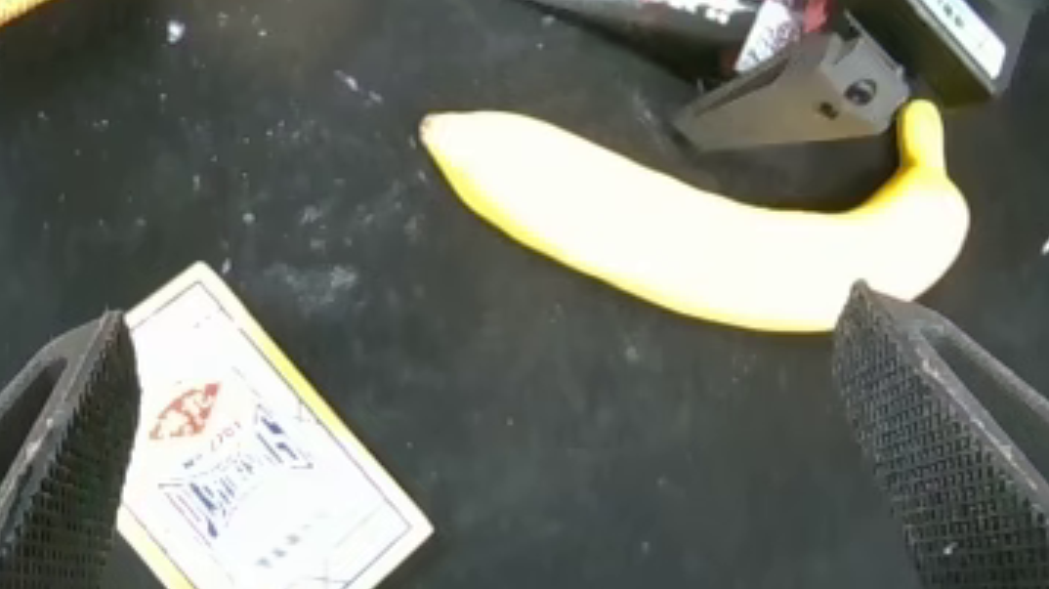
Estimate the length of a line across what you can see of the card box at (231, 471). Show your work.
Real size ≈ 5.9 cm
Endpoints: (138, 552), (318, 397)
Apparent size = √((318 - 138)² + (552 - 397)²) = 238 px
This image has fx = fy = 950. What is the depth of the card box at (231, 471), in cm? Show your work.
Depth = focal length · real size / apparent size = 950 · 5.9 / 238 = 23.6 cm
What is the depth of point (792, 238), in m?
0.283
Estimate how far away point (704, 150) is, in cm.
31.8
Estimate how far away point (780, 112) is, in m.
0.264
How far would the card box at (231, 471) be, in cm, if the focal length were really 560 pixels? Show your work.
Depth = focal length · real size / apparent size = 560 · 5.9 / 238 = 13.9 cm
